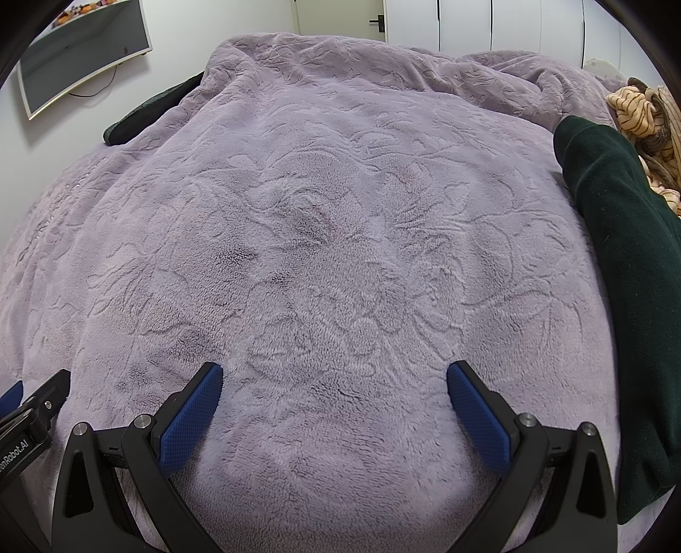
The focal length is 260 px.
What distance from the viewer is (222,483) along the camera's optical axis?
71 mm

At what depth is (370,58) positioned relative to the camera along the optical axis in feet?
0.85

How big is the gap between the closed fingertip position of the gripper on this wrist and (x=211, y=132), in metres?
0.20

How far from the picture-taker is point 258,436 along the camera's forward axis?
8.9cm

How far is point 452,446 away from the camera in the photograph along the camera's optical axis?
80 millimetres

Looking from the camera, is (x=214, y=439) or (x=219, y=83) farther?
(x=219, y=83)

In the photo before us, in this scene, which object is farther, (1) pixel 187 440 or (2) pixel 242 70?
(2) pixel 242 70

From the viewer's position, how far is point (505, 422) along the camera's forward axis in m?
0.06

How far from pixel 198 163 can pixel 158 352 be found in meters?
0.14

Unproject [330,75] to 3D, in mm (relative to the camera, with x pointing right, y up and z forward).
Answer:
(-1, 268, 263)

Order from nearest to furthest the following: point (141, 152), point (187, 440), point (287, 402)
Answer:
point (187, 440), point (287, 402), point (141, 152)

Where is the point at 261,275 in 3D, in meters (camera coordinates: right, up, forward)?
(-0.033, 0.003, 0.121)

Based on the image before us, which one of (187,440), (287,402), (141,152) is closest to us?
(187,440)

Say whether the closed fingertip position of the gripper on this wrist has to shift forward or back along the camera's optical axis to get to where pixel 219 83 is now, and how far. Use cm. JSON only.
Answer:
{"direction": "forward", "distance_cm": 11.8}

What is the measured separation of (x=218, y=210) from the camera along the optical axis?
5.47 inches

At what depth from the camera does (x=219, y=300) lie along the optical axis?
0.12 metres

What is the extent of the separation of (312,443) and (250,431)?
26 mm

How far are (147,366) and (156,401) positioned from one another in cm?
1.8

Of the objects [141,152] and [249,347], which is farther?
[141,152]

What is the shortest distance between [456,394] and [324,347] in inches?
2.31

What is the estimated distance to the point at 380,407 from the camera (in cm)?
9.5

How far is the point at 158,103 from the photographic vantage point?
0.30 meters

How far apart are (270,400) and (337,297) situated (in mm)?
53

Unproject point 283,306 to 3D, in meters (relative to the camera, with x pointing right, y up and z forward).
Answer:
(-0.021, -0.011, 0.115)

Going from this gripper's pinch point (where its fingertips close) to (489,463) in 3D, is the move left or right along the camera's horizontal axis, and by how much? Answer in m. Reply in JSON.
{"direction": "right", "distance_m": 0.050}

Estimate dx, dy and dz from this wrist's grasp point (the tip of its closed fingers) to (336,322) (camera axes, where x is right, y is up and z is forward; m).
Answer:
(0.001, 0.019, -0.019)

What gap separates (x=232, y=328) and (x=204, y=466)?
0.06m
